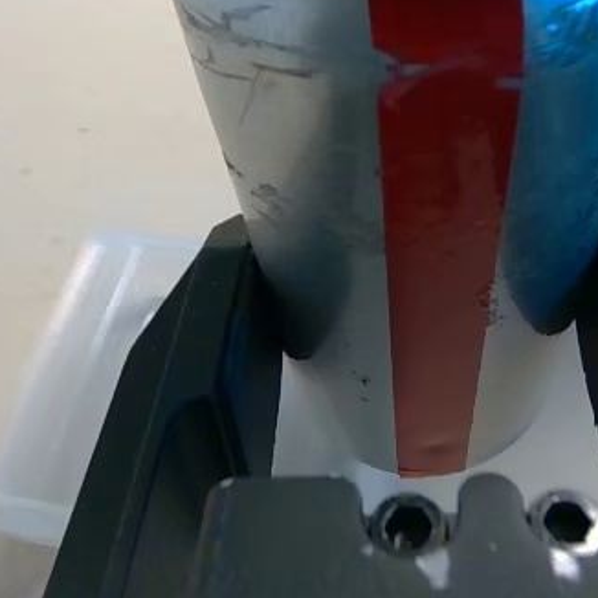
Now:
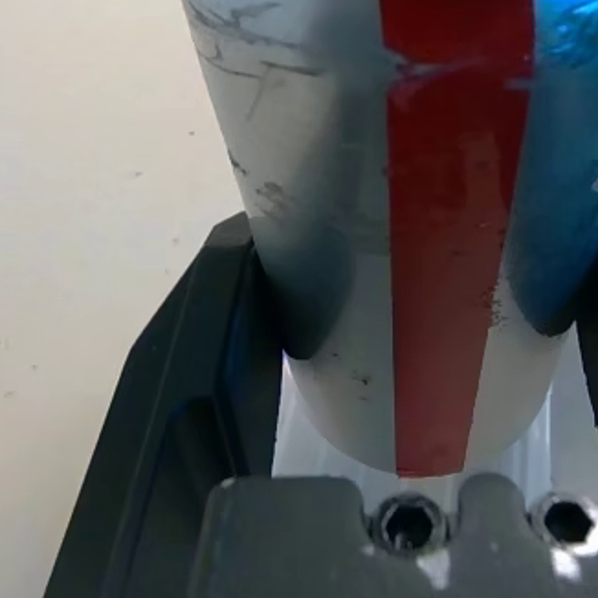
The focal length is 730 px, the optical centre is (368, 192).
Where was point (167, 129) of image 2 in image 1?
[60, 140]
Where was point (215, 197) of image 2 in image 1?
[104, 212]
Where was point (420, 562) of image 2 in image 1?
on the gripper
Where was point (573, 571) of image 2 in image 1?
on the gripper
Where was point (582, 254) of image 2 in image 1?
on the gripper
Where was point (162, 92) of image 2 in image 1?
[56, 101]
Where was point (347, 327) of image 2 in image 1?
on the gripper
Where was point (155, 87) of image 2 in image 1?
[49, 95]
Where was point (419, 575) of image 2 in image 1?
on the gripper
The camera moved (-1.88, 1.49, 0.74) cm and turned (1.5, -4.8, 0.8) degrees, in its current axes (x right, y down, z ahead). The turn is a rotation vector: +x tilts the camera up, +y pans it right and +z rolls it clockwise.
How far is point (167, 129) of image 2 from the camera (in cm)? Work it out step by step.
Match in image 1: (60, 140)
Lens distortion: small
Corrected for the turn = (60, 140) rotated by (-1.5, 4.8, -0.8) degrees = (130, 164)
Parallax in x = 130 - 167 = -37 px
Pixels from centre = 130 - 368 = -238 px
Depth = (focal length * move right - pixels from centre * move ahead) / parallax = (730 * (-1.88) - (-238) * 0.74) / (-37) = (-1372.4 - (-176.12)) / (-37) = -1196.28 / (-37) = 32.3 cm
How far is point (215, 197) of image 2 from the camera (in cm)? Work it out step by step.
Match in image 1: (104, 212)
Lens distortion: small
Corrected for the turn = (104, 212) rotated by (-1.5, 4.8, -0.8) degrees = (171, 234)
Parallax in x = 171 - 215 = -44 px
Pixels from centre = 171 - 368 = -197 px
Depth = (focal length * move right - pixels from centre * move ahead) / parallax = (730 * (-1.88) - (-197) * 0.74) / (-44) = (-1372.4 - (-145.78)) / (-44) = -1226.62 / (-44) = 27.9 cm
